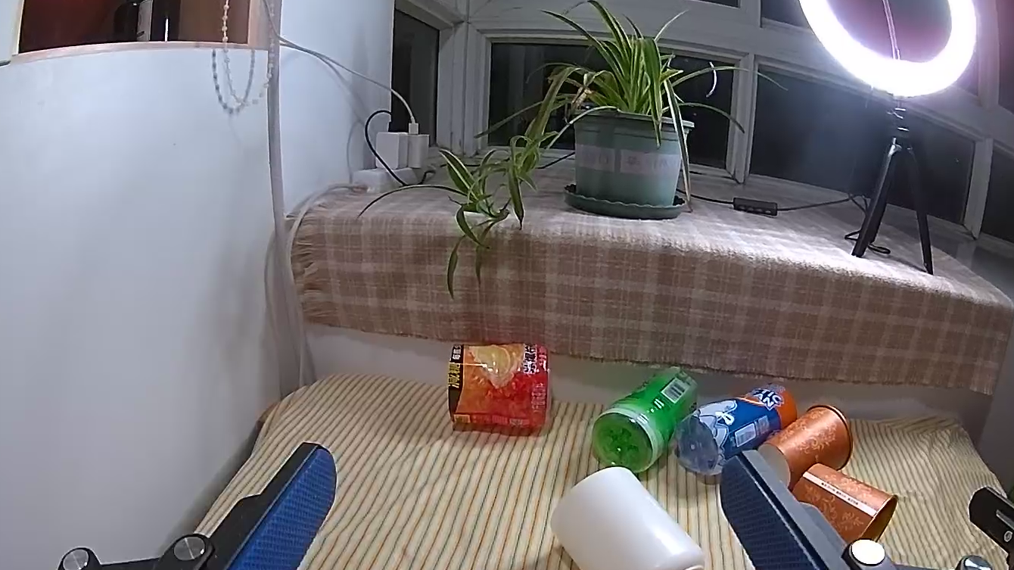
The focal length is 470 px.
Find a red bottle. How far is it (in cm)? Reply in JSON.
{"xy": [499, 387], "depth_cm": 43.4}
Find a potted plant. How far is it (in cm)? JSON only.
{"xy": [628, 159], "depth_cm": 49.4}
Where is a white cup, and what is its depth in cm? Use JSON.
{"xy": [626, 545], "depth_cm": 26.4}
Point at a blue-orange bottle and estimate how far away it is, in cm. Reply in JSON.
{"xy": [738, 428], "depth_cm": 38.1}
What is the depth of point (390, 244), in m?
0.473
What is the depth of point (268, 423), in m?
0.461
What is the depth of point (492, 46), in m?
1.067
